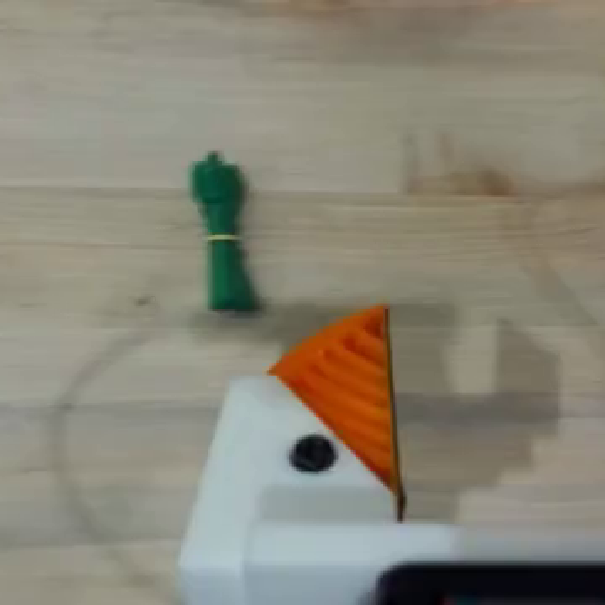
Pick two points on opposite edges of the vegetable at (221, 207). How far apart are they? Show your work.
Physical size ~ 10.2 cm
Edge pixels: (214, 151), (234, 311)
Size in pixels = sqrt((234 - 214)**2 + (311 - 151)**2) = 161 px
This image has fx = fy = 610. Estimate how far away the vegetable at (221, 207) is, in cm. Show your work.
Distance from the camera = focal length * physical size / size in pixels = 610 * 10.2 / 161 = 38.6 cm
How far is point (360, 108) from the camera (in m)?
0.425
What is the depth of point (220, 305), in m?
0.384
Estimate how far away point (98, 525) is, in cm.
38.8
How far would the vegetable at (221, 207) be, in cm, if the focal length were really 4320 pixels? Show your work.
Distance from the camera = focal length * physical size / size in pixels = 4320 * 10.2 / 161 = 273.7 cm
